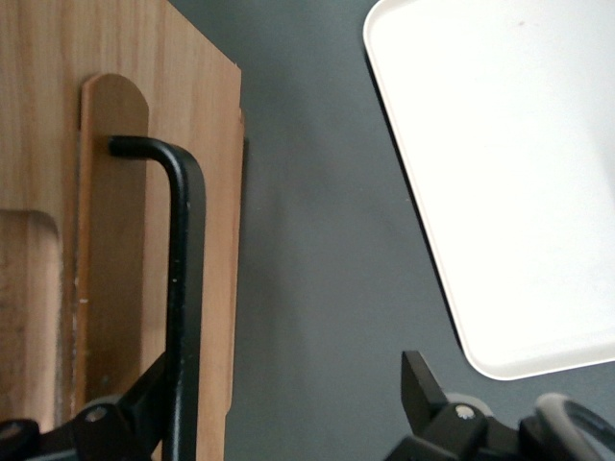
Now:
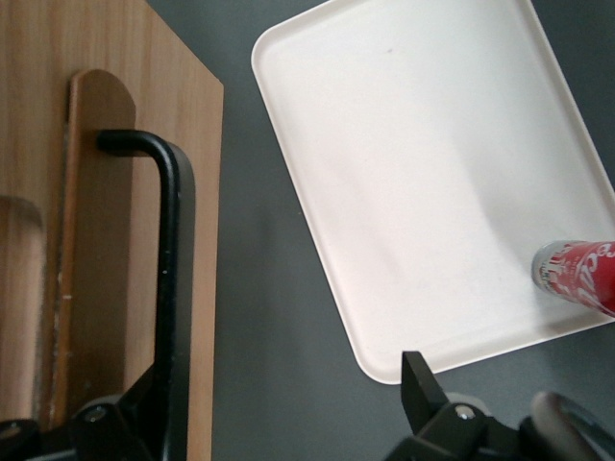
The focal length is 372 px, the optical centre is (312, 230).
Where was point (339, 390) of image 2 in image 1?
[440, 382]
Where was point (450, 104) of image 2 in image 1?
[589, 85]
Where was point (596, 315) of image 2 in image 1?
out of view
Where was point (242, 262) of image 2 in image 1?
[343, 248]
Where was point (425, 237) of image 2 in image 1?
[546, 231]
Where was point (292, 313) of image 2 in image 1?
[394, 302]
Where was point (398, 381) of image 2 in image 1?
[506, 378]
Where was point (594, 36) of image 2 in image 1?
out of view
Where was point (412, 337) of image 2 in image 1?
[523, 334]
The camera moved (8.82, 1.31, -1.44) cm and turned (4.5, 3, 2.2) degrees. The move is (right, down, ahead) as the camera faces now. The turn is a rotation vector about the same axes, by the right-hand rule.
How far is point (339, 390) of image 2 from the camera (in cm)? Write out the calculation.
Match in image 1: (440, 382)
Lens distortion: small
Corrected for the turn = (440, 382) rotated by (-4.5, -3, -2.2) degrees = (429, 409)
Shift in x = 429 - 339 = 90 px
Pixels from centre = 429 - 312 = 117 px
Depth = (focal length * move right - pixels from centre * move ahead) / shift = (372 * 8.82 - 117 * (-1.44)) / 90 = (3281.04 - (-168.48)) / 90 = 3449.52 / 90 = 38.3 cm
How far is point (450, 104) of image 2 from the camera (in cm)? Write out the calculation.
Match in image 1: (589, 85)
Lens distortion: small
Corrected for the turn = (589, 85) rotated by (-4.5, -3, -2.2) degrees = (548, 113)
Shift in x = 548 - 450 = 98 px
Pixels from centre = 548 - 312 = 236 px
Depth = (focal length * move right - pixels from centre * move ahead) / shift = (372 * 8.82 - 236 * (-1.44)) / 98 = (3281.04 - (-339.84)) / 98 = 3620.88 / 98 = 36.9 cm
